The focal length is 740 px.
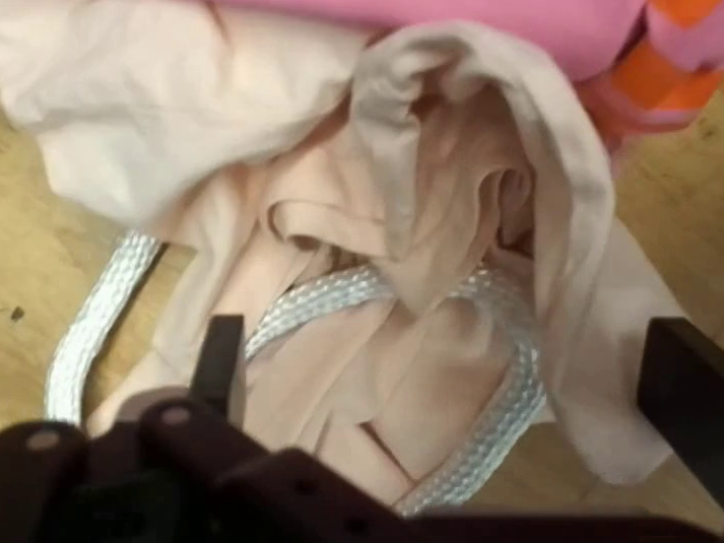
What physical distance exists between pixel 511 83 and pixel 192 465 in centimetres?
10.5

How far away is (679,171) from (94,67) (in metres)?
0.210

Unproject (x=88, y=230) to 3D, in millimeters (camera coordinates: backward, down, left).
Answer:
(-287, -16, 108)

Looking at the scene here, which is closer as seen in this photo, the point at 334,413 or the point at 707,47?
the point at 707,47

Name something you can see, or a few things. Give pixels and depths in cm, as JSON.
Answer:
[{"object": "crumpled pale peach-cream cloth shirt", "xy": [141, 104], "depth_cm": 20.2}]

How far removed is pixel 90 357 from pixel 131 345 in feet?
0.057

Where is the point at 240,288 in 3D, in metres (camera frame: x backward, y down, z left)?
(-0.255, 0.006, 0.042)

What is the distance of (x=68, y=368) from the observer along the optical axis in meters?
0.278

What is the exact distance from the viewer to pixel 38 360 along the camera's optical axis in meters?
0.295

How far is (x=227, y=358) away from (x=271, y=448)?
0.135 metres

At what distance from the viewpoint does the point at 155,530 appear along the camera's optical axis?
0.115m

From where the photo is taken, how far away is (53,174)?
0.232m

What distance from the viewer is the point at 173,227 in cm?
25.2

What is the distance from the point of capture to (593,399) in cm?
18.3

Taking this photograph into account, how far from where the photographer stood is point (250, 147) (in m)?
0.200

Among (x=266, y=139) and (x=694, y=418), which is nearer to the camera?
(x=694, y=418)

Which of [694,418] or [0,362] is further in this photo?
[0,362]

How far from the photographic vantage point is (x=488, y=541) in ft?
0.308
